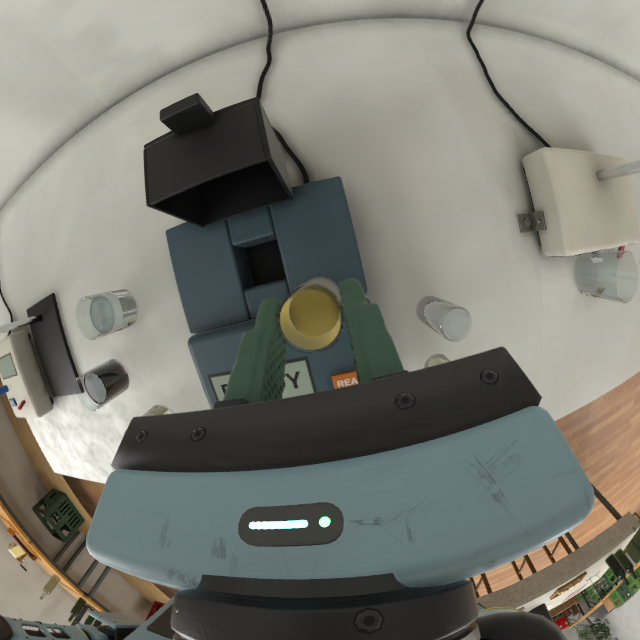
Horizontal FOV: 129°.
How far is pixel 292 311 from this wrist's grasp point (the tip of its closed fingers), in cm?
1.2

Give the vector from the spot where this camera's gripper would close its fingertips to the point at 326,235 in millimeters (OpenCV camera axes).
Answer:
(10, -65, 88)

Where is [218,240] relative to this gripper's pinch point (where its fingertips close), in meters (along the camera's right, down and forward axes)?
(-0.090, -0.065, 0.093)

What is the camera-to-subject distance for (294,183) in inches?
11.34

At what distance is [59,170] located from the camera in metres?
0.288

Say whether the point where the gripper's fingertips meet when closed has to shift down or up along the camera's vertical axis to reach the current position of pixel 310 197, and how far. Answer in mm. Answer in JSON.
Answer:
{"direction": "up", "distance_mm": 99}

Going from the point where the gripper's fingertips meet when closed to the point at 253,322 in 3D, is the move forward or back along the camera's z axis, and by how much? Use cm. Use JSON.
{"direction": "forward", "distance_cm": 9.6}

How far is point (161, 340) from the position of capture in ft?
1.095

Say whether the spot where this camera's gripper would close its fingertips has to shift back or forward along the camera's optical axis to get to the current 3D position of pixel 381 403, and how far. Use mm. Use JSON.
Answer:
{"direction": "back", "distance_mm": 93}

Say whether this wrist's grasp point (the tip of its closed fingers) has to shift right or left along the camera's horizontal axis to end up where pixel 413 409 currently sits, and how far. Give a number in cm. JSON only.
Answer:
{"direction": "right", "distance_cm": 2.4}

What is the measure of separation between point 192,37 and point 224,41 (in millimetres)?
47

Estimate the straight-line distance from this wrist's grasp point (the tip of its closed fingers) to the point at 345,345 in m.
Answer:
0.100

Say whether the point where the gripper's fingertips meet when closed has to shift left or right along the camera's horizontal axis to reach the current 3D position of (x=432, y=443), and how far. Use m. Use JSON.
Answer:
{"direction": "right", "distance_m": 0.025}

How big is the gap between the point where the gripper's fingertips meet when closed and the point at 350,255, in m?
0.107

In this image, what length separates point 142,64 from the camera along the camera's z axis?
0.714 ft

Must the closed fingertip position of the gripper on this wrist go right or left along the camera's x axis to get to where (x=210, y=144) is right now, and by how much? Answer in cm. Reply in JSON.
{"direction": "left", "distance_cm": 6.5}

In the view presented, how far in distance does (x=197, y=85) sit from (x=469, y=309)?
1.495ft

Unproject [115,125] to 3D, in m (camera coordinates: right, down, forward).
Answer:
(-0.304, -0.289, 0.274)

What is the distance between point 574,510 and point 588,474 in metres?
2.850

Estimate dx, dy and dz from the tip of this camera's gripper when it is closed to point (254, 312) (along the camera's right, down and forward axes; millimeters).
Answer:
(-57, 1, 105)
